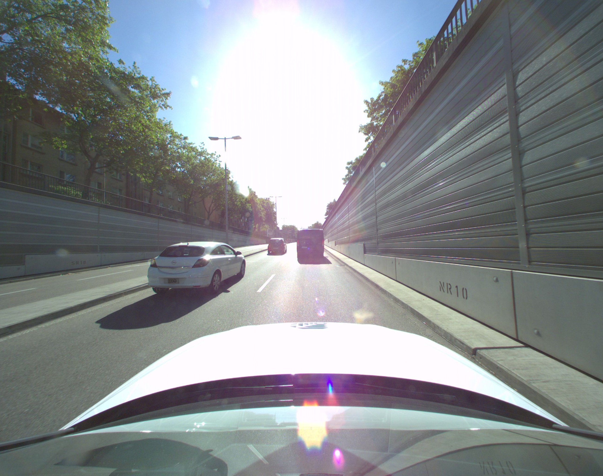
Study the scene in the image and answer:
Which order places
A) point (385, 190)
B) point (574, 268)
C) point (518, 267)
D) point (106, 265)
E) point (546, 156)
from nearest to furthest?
1. point (574, 268)
2. point (546, 156)
3. point (518, 267)
4. point (385, 190)
5. point (106, 265)

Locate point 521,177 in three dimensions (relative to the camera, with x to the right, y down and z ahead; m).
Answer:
(2.72, -0.73, 2.84)

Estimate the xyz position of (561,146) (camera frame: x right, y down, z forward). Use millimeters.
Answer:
(2702, -943, 2379)

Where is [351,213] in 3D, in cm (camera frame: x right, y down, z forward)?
(284, -146, 1406)

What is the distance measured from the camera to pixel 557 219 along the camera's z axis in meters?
2.44

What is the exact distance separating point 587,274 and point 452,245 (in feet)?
6.71

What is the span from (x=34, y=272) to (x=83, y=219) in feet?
12.9

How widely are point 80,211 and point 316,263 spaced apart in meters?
15.0

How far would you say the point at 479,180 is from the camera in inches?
139

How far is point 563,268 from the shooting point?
240 centimetres

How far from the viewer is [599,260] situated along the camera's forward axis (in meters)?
2.11

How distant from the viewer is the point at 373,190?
29.9ft

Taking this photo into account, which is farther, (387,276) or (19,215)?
(19,215)

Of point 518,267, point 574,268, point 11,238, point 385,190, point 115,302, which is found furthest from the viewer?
point 11,238

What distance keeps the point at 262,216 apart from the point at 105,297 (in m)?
68.1

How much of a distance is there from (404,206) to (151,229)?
2177 centimetres

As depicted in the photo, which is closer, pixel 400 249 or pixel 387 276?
pixel 400 249

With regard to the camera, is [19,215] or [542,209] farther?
[19,215]

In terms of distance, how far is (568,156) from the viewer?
2.32 meters

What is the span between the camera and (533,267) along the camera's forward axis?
2.73 meters

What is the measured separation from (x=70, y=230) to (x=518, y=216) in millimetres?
19743

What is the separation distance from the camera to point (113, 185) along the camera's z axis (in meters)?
32.9

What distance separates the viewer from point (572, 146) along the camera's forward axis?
228cm
